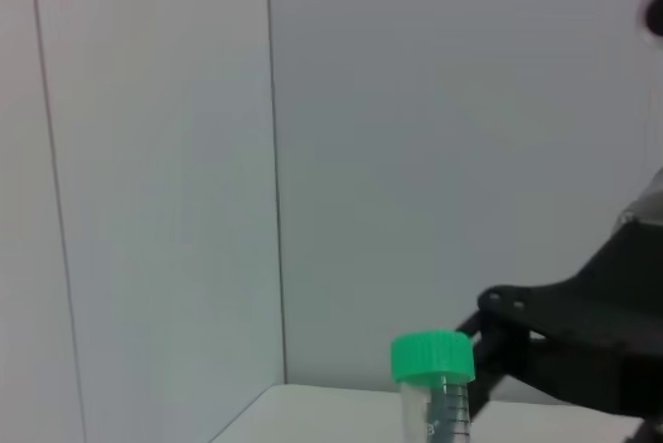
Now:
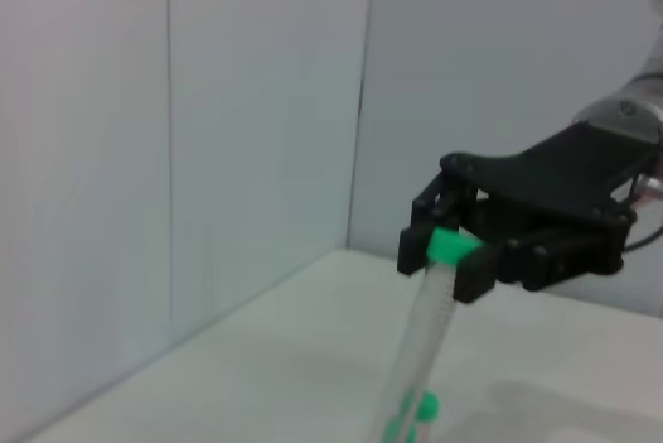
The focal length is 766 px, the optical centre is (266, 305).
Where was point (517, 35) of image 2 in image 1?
[439, 127]
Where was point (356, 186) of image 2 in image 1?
[288, 309]
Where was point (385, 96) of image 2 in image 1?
[306, 209]
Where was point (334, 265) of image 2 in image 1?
[280, 403]
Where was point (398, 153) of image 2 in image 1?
[331, 267]
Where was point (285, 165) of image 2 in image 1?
[210, 296]
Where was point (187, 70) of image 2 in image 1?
[80, 193]
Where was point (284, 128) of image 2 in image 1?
[203, 253]
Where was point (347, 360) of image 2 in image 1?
out of view
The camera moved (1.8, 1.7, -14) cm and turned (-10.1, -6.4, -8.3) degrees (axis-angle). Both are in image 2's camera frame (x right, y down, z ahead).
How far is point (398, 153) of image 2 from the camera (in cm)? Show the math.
Same point in image 1: (331, 267)
Lens distortion: small
Corrected for the turn = (331, 267) rotated by (10.1, 6.4, 8.3) degrees = (436, 144)
Shift in x = 436 − 398 = 38 px
Pixels from centre = 436 − 266 = 170 px
Depth = (focal length × move right − pixels from centre × move ahead) ÷ shift = (766 × 1.8 − 170 × (-14)) ÷ 38 = (1378.8 − (-2380)) ÷ 38 = 3758.8 ÷ 38 = 98.9 cm
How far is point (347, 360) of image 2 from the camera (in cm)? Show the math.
Same point in image 1: out of view, so can't triangulate
Depth by eye ≈ 74.3 cm
